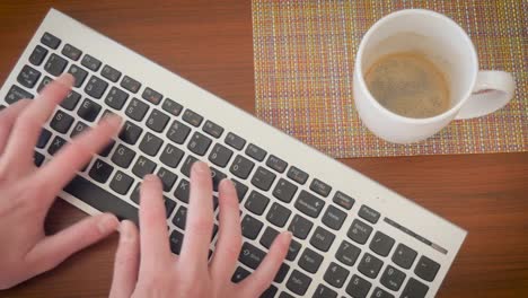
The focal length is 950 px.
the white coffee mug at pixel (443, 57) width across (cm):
9.6
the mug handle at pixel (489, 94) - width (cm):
2.7
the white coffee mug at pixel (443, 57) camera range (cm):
72.4
